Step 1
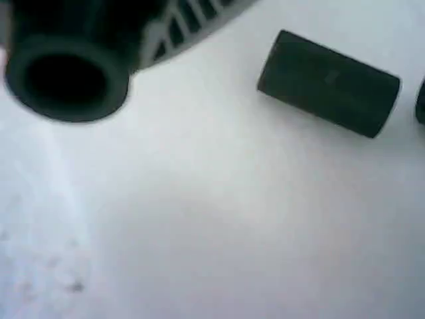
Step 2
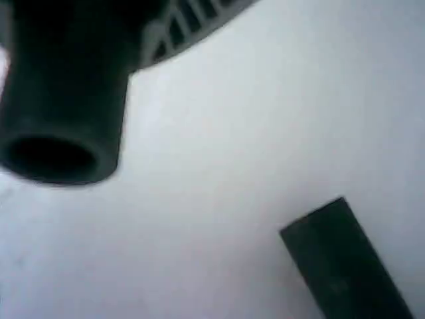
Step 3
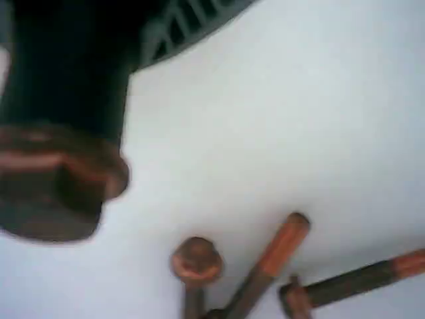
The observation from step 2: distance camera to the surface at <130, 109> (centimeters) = 18.0
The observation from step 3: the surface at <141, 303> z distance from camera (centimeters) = 18.3
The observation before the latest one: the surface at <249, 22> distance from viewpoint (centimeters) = 17.5
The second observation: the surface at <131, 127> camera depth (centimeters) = 18.1
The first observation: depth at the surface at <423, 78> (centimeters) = 15.5
